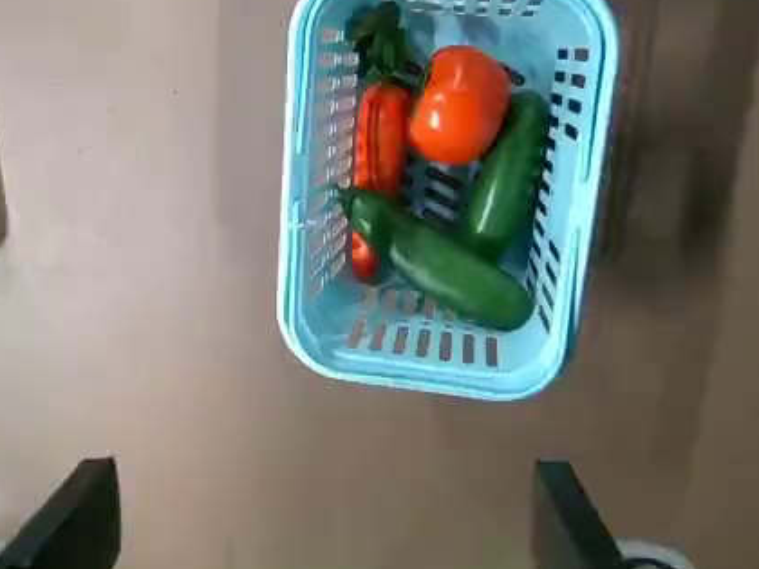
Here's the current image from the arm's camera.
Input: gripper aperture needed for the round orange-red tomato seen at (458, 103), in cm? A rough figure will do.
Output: 7 cm
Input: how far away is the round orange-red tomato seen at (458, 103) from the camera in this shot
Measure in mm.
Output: 499 mm
